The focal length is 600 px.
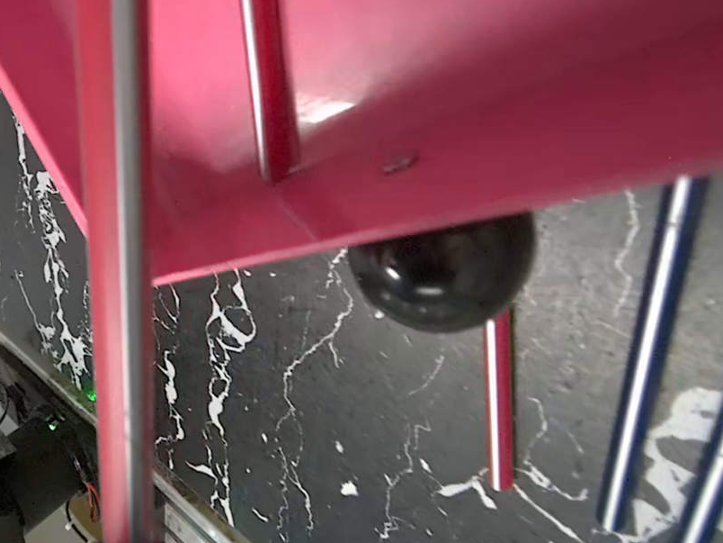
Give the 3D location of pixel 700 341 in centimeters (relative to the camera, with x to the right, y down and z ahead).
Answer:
(7.7, 1.5, 18.9)

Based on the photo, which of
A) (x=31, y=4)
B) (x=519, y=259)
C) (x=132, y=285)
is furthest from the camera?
(x=31, y=4)

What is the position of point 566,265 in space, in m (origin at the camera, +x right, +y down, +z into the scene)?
(0.051, -0.002, 0.196)

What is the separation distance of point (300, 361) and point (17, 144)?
0.210 meters

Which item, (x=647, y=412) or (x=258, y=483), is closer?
(x=647, y=412)

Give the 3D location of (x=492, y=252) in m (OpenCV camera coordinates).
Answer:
(0.019, -0.003, 0.115)

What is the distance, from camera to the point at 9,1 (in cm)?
13.6

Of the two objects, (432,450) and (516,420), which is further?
(432,450)

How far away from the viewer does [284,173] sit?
14.7 centimetres

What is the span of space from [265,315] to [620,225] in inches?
5.19

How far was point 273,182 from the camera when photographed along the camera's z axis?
0.481 ft

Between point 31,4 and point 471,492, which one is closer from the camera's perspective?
point 31,4

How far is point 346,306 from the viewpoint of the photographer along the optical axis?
242mm

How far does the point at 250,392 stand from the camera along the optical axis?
0.959ft

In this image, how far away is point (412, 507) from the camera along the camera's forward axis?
26.6 cm

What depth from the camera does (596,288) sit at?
19.5 cm

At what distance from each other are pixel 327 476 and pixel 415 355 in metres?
0.085

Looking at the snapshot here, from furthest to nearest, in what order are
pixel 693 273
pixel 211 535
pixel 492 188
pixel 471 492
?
pixel 211 535 > pixel 471 492 > pixel 693 273 > pixel 492 188

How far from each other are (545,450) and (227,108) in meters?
0.146

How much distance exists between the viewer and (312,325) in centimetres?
25.4

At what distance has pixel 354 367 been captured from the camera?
9.89 inches

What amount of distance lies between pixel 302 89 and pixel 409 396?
135 mm

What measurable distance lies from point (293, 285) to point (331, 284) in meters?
0.018
